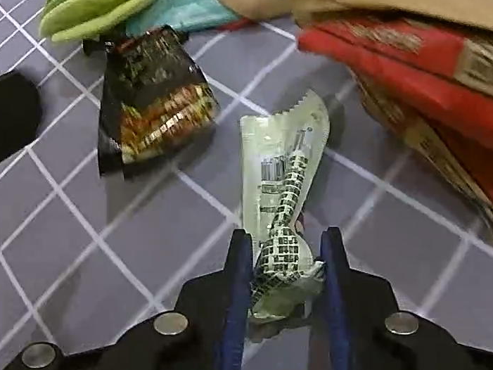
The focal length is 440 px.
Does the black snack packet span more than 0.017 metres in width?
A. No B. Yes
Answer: B
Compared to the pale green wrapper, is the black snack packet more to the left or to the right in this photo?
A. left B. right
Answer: A
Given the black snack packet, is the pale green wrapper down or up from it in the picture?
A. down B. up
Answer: A
